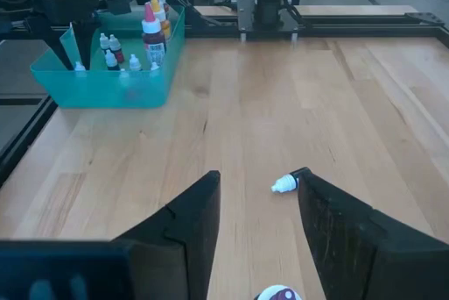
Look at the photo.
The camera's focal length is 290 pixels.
Question: Would the fingertips undershoot the level of the translucent green tray located at (98,88) were the gripper moved 50cm forward along its axis?
Answer: nope

Question: To keep away from the translucent green tray located at (98,88), should the gripper head left or head right?
Answer: right

Question: On which side of the gripper does the white cap located at (133,63) appear in the picture, right or left?
Answer: left

Question: Should the gripper go up or down in the frame to approach the white cap located at (133,63)?
Answer: up

